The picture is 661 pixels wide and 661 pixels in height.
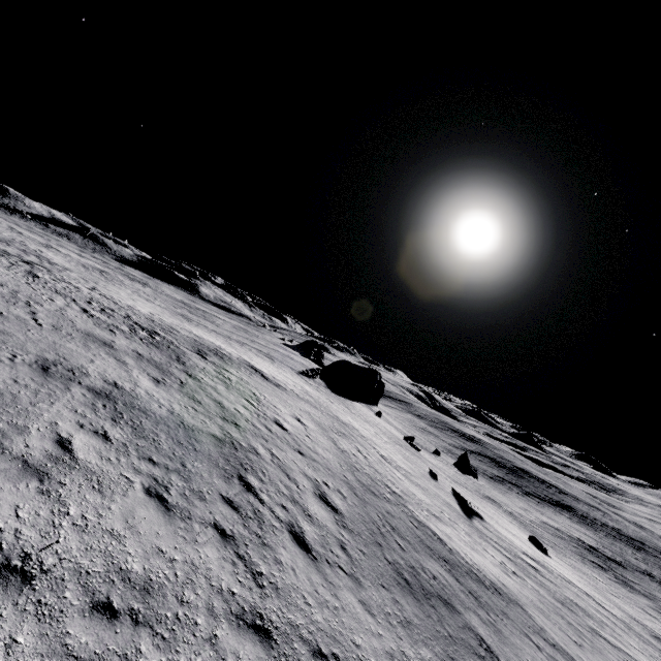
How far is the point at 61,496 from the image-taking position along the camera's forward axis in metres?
6.17

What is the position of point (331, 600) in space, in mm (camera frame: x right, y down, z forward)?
(13, 6582, 8055)

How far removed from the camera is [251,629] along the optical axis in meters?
6.11

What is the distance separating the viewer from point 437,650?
29.0 feet

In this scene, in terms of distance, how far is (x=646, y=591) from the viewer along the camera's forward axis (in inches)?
1720

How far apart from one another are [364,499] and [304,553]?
6145 mm

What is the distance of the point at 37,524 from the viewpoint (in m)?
5.44

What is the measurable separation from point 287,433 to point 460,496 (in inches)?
967

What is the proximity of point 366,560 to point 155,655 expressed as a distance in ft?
24.0

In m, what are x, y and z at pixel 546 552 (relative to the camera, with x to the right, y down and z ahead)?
(22.59, 23.13, 34.50)

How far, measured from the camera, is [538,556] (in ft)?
95.7

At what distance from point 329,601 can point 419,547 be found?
6.97 m

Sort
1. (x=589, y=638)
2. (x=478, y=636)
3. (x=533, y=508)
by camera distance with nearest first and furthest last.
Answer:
(x=478, y=636) → (x=589, y=638) → (x=533, y=508)

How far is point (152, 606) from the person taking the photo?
17.7 feet

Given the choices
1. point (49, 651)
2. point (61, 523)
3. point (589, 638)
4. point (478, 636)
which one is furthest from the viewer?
point (589, 638)

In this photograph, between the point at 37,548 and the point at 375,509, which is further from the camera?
the point at 375,509

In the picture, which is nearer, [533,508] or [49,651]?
[49,651]

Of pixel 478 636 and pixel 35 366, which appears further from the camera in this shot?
pixel 478 636

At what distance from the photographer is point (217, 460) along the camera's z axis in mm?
10508

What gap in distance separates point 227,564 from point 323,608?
2557mm

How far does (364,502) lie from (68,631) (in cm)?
1151

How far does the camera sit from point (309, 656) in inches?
250

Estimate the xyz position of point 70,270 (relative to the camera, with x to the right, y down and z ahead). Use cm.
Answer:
(-3085, -718, 3925)
